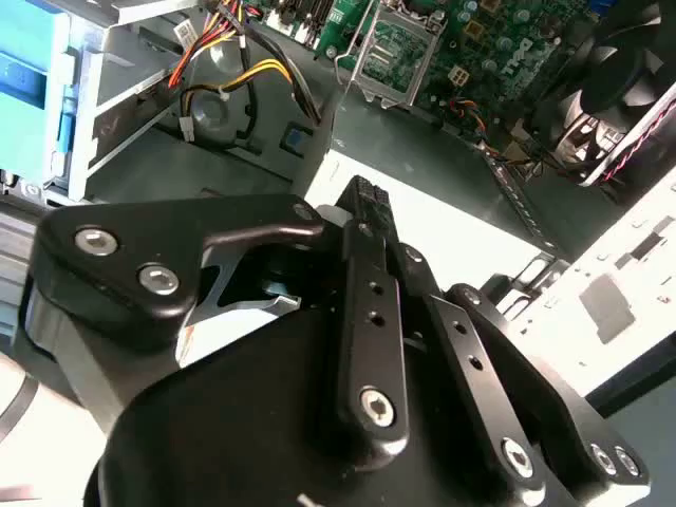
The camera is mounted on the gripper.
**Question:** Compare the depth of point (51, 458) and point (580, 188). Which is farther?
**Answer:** That's point (51, 458).

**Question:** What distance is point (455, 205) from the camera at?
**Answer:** Point (455, 205) sits about 219 mm away.

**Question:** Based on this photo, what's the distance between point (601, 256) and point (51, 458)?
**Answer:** Roughly 460 mm.

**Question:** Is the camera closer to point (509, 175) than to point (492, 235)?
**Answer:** No.

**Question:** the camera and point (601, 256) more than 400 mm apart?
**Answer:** No.

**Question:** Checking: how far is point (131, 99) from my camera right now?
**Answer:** Somewhere near 242 mm.

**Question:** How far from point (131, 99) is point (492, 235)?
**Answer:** I get 219 mm.

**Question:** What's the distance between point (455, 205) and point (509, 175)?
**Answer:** About 127 mm, straight-line.

